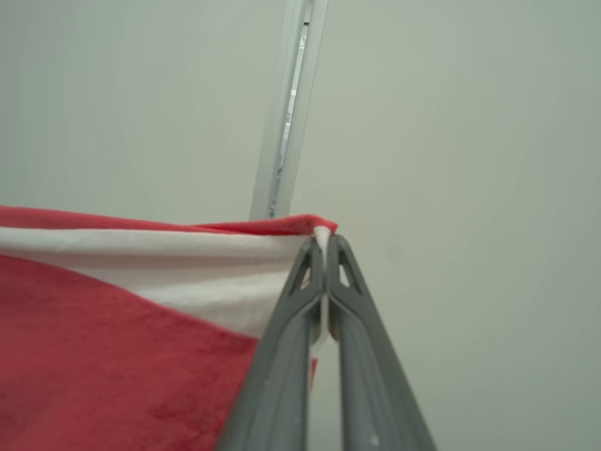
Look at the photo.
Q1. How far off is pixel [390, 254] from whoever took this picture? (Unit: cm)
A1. 61

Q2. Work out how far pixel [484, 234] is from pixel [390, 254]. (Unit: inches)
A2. 7

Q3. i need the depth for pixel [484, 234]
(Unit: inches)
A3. 22

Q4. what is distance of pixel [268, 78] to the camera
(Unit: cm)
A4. 66

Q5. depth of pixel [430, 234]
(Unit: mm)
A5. 591

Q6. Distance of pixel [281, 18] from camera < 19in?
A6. no

